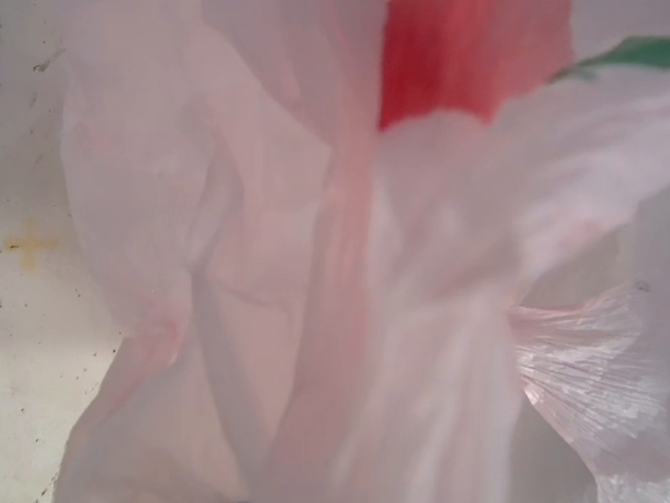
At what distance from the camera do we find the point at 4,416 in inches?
8.64

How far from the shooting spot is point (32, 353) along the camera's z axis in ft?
0.75

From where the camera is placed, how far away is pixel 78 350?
0.784 ft

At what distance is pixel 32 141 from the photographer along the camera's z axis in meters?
0.24

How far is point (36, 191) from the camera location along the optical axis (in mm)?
235

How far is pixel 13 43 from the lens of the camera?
235 mm
